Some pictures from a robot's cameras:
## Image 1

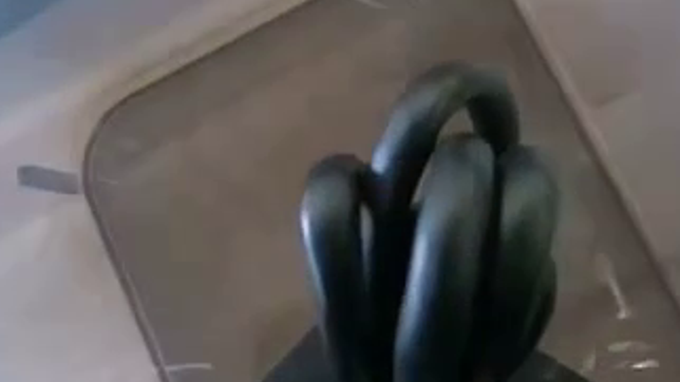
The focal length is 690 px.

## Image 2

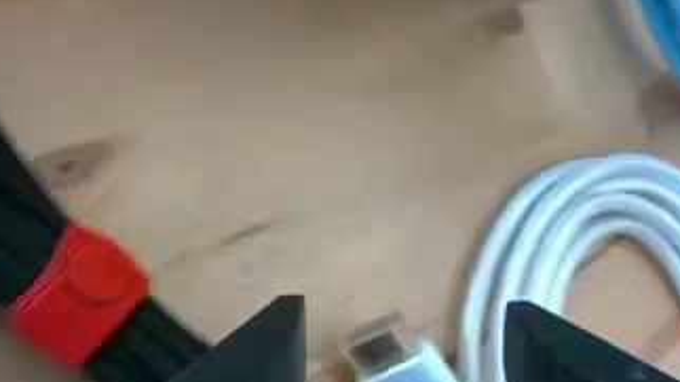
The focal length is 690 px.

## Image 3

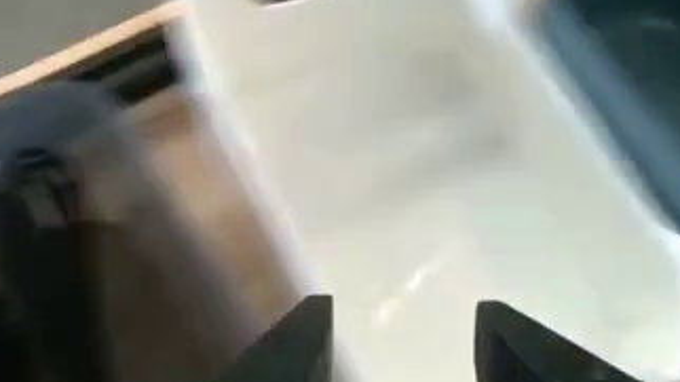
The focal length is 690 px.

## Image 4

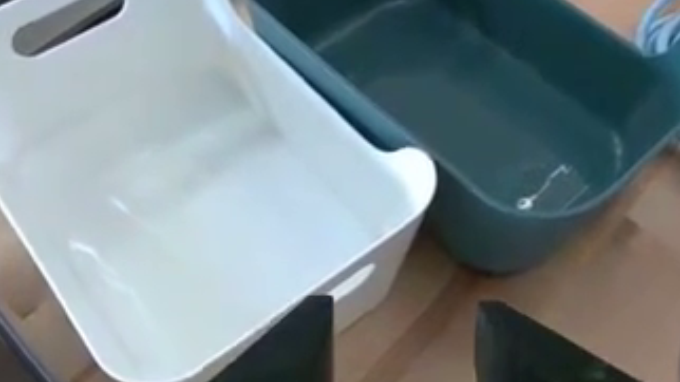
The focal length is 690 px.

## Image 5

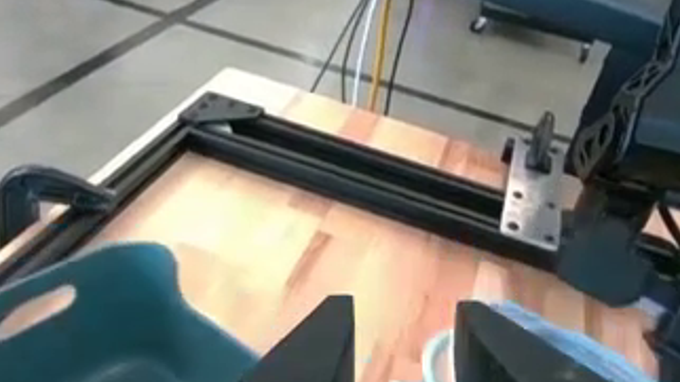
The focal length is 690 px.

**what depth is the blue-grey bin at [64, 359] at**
Roughly 36.4 centimetres.

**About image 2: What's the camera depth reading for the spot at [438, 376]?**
16.4 centimetres or so.

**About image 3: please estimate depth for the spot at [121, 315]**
Estimated at 26.7 centimetres.

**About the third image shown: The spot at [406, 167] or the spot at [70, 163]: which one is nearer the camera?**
The spot at [70, 163] sits closer.

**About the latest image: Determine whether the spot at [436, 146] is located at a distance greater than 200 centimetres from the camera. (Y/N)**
N

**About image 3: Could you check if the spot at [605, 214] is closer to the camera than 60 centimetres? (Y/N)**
Y

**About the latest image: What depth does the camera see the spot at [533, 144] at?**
Maybe 67.6 centimetres.

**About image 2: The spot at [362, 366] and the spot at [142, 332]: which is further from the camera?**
The farther one is the spot at [362, 366].

